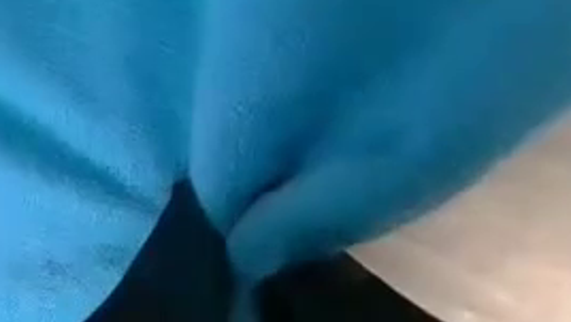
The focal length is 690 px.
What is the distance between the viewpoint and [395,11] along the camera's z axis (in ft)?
0.318

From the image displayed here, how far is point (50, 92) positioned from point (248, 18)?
0.035 metres

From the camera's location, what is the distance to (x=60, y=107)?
0.355ft

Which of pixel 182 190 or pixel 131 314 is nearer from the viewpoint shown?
pixel 131 314

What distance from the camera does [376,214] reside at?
0.102m

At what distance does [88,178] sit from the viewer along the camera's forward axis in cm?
11.1

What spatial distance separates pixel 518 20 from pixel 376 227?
0.034 m

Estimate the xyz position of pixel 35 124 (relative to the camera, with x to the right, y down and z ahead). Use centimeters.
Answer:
(-4.2, -0.6, 11.0)

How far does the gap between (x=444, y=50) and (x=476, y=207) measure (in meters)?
0.023

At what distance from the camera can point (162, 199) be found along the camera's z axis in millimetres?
109

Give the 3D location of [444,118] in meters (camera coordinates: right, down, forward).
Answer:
(0.021, -0.006, 0.099)

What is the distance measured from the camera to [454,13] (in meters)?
0.096

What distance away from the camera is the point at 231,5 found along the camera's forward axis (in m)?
0.100

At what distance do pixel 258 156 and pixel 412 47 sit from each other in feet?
0.085

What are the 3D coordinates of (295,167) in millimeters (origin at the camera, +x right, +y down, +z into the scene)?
(1, 1, 102)

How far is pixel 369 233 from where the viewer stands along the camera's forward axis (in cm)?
10.2

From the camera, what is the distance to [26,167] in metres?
0.112

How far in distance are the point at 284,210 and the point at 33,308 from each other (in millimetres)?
52

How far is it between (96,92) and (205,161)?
0.021m
